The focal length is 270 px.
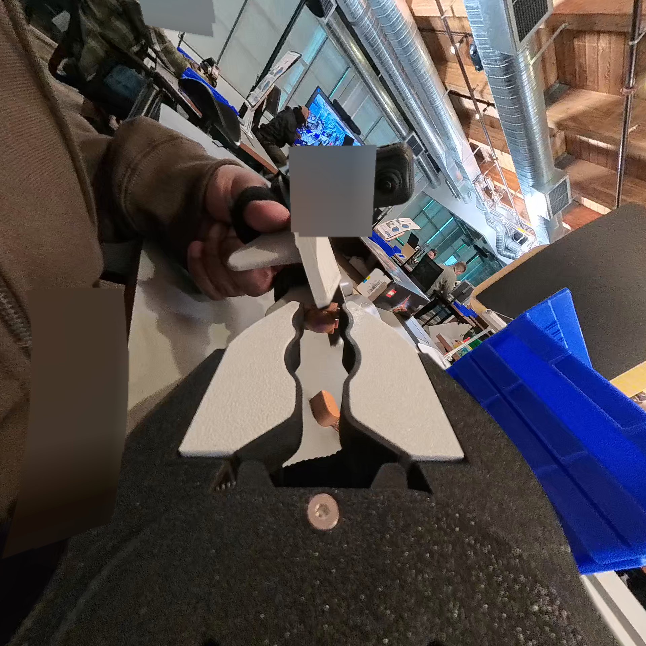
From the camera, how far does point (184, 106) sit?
19.08 inches

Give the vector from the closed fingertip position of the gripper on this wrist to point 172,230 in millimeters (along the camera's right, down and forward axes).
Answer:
(-117, -64, 67)

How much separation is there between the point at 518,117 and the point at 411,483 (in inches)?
162.25

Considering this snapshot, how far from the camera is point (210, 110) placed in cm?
46.2

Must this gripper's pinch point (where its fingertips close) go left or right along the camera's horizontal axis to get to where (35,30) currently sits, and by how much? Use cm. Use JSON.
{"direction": "left", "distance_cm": 198.7}

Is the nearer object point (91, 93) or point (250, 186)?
point (250, 186)

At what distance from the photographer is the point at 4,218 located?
0.100 meters

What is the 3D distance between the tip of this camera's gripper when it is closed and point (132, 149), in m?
0.193

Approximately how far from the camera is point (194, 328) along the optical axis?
0.203 m

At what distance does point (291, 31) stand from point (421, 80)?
8.539ft

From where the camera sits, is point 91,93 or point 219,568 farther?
point 91,93

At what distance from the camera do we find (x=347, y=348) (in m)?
0.104

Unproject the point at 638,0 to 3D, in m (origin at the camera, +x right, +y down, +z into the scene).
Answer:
(1.923, -1.966, 1.654)

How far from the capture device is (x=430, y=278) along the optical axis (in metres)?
3.880

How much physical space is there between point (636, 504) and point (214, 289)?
0.357 meters

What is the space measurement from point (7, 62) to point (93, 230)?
0.072m

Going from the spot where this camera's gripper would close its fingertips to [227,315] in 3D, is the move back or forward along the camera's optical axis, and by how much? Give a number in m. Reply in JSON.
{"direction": "forward", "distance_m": 0.096}

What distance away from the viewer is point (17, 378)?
10.7cm

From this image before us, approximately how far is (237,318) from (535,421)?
0.996 feet

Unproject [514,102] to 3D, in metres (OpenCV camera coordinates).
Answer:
(1.939, -2.228, 2.738)

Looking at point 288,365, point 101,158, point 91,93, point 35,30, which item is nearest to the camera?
point 288,365

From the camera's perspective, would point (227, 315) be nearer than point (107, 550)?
No

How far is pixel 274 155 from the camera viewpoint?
3604 millimetres

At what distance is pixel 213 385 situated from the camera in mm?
80

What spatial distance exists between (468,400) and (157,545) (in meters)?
0.078

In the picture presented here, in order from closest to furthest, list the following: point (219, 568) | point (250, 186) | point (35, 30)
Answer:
point (219, 568) < point (250, 186) < point (35, 30)

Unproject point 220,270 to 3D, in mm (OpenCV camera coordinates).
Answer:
(-76, -39, 201)
